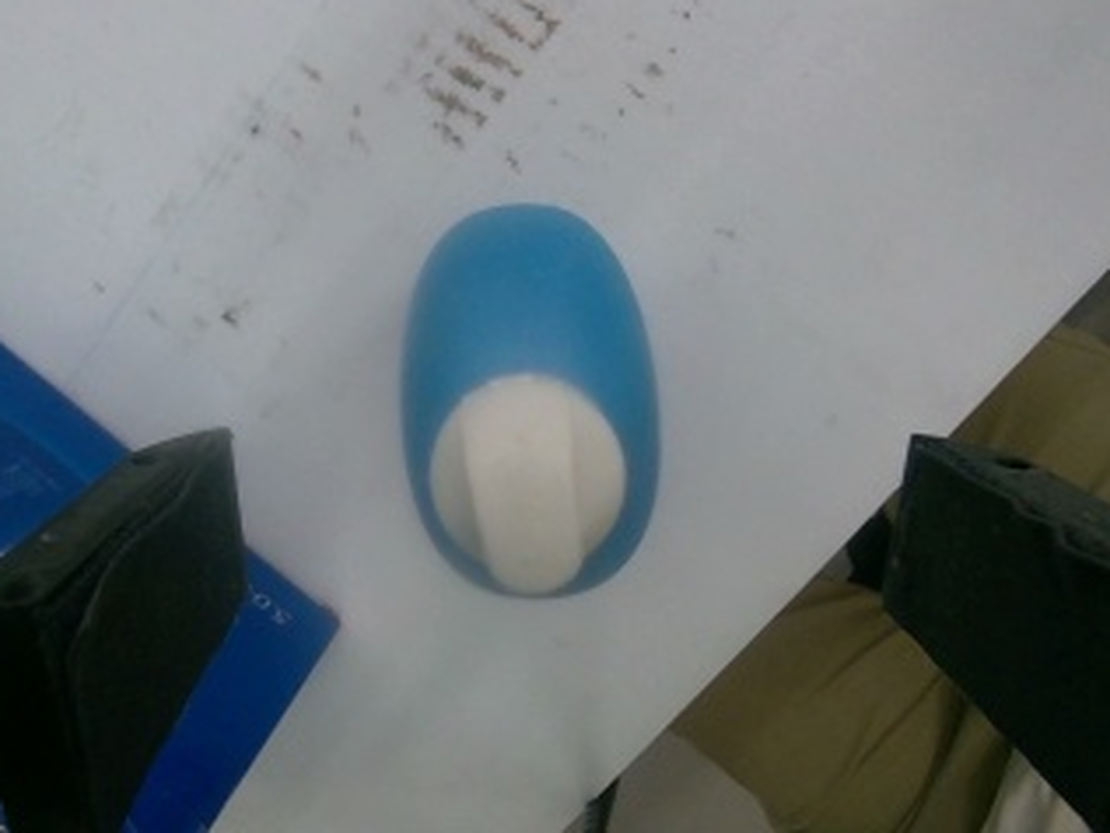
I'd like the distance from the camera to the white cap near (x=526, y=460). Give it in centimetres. 12.0 centimetres
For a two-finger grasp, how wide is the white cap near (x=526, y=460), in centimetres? 3.2 centimetres
